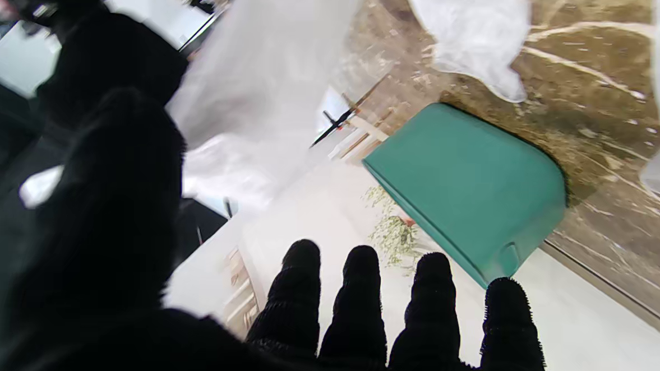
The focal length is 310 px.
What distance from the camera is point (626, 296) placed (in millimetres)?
441

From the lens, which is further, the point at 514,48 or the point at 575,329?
the point at 575,329

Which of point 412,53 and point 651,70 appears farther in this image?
point 412,53

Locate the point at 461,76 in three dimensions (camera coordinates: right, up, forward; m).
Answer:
(0.150, 0.124, 0.348)

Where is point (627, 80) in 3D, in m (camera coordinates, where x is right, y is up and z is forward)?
(0.199, 0.070, 0.199)

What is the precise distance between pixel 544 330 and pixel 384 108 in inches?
20.49

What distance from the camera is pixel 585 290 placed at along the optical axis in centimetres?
52.4

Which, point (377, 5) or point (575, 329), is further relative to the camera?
point (575, 329)

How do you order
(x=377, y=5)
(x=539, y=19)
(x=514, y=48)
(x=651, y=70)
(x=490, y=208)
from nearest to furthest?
(x=651, y=70) < (x=539, y=19) < (x=514, y=48) < (x=490, y=208) < (x=377, y=5)

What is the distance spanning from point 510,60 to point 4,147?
443.4 centimetres

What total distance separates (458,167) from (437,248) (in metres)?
0.41

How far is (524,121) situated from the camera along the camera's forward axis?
32.1 cm

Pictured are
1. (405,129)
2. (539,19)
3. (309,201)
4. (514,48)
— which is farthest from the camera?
(309,201)

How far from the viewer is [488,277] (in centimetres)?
33.3

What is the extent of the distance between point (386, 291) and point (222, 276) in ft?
1.86

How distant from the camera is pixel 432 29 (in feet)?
1.06

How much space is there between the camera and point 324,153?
47.90 inches

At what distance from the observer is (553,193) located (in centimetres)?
33.2

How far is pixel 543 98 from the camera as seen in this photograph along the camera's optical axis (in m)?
0.27

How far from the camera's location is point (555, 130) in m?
0.29

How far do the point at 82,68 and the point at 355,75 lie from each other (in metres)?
0.55

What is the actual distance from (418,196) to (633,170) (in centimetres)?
19.1

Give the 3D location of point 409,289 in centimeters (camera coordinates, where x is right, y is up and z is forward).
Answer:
(18.7, -24.5, 71.4)
